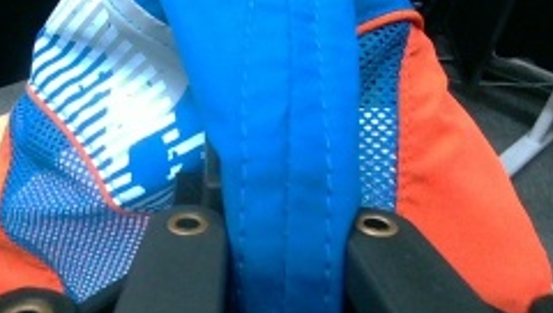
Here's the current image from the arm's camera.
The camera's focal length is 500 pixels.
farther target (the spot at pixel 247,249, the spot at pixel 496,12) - the spot at pixel 496,12
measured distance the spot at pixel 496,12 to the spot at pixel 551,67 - 41.6 cm
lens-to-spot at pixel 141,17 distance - 11.7 cm
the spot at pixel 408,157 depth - 10.9 cm
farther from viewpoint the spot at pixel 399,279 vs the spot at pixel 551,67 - the spot at pixel 551,67
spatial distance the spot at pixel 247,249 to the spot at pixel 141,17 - 6.8 cm
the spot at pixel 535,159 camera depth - 170.8 cm
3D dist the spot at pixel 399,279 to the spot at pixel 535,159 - 182.0 cm
